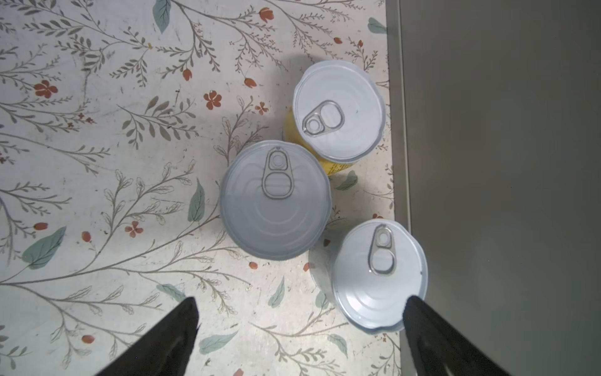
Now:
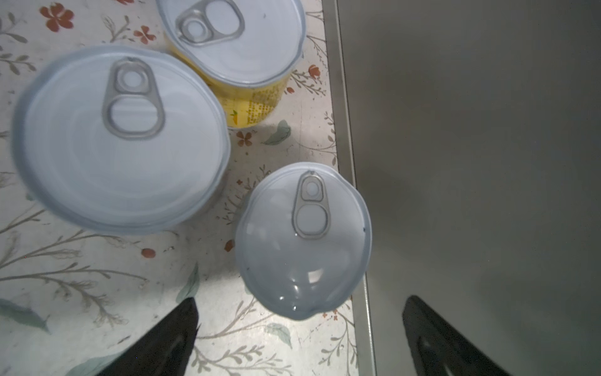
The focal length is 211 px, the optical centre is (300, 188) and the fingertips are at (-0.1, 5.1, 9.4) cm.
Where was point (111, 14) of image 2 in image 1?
[242, 95]
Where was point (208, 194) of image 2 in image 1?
[314, 237]
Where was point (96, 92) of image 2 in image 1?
[259, 169]
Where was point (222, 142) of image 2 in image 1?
[326, 203]
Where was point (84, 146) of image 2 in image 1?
[252, 203]
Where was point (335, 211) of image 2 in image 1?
[400, 256]
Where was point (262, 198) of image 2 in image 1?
[348, 242]
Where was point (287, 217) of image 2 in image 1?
[364, 257]
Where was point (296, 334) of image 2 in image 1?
[352, 347]
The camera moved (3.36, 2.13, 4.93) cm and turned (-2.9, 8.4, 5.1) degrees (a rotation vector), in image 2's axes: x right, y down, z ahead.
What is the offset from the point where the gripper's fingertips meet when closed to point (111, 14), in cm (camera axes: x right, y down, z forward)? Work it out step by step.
Same point in image 1: (242, 95)
Lens distortion: small
Without the rotation = (242, 95) rotated by (2.9, -8.4, -5.1) degrees = (196, 84)
Shift in x = 196 − 111 = 85 px
Pixels from centre = 196 − 300 = -104 px
Depth = (focal length × move right − pixels from centre × move ahead) / shift = (211 × 3.36 − (-104) × 4.93) / 85 = (708.96 − (-512.72)) / 85 = 1221.68 / 85 = 14.4 cm
Right of the camera ≈ -12.9 cm
Down from the camera ≈ -11.1 cm
Offset = (right, down, depth) − fingertips = (-12.9, -11.1, 14.4) − (-0.1, 5.1, 9.4) = (-12.8, -16.2, 5.0) cm
Between the fingers? no
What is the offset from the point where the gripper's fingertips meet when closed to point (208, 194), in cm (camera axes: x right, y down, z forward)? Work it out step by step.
Same point in image 1: (314, 237)
Lens distortion: small
Without the rotation = (314, 237) rotated by (2.9, -8.4, -5.1) degrees = (287, 226)
Shift in x = 287 − 208 = 79 px
Pixels from centre = 287 − 300 = -13 px
Depth = (focal length × move right − pixels from centre × move ahead) / shift = (211 × 3.36 − (-13) × 4.93) / 79 = (708.96 − (-64.09)) / 79 = 773.05 / 79 = 9.8 cm
Right of the camera = (x − centre x) × depth / focal length = (208 − 300) × 9.8 / 211 = -4.3 cm
Down from the camera = (y − centre y) × depth / focal length = (194 − 188) × 9.8 / 211 = 0.3 cm
Offset = (right, down, depth) − fingertips = (-4.3, 0.3, 9.8) − (-0.1, 5.1, 9.4) = (-4.2, -4.8, 0.4) cm
Between the fingers? no
